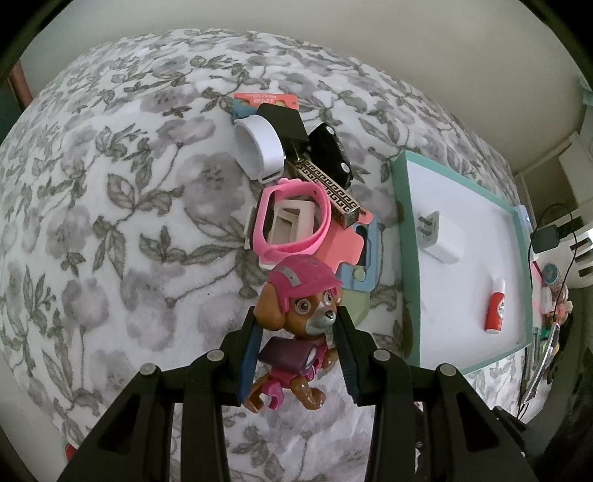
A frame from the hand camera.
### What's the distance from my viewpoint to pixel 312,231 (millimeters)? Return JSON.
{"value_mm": 158}

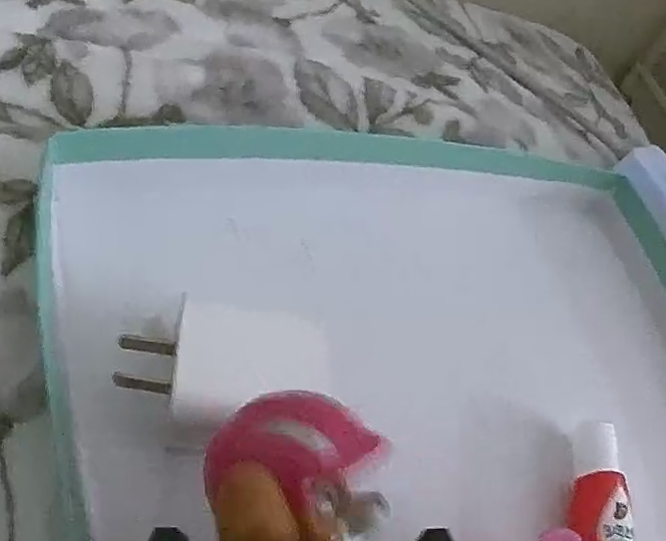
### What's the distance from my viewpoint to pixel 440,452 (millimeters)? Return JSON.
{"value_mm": 199}

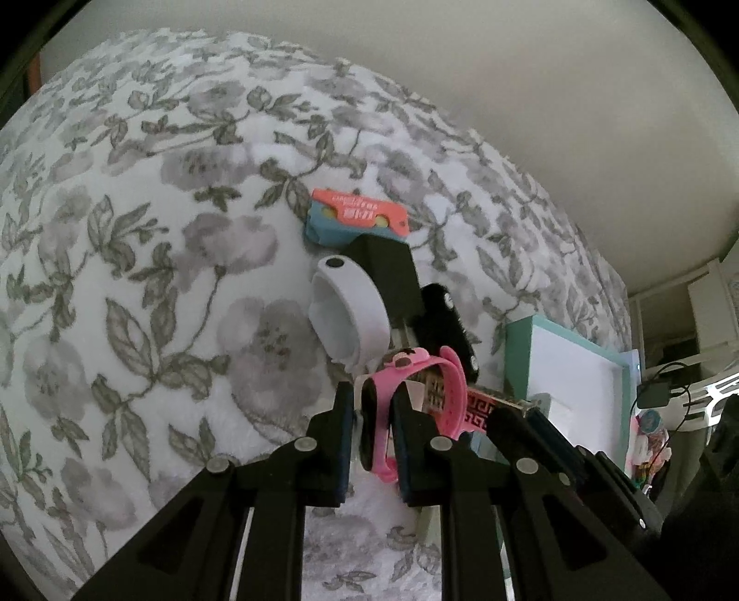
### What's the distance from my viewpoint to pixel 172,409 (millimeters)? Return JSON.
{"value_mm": 127}

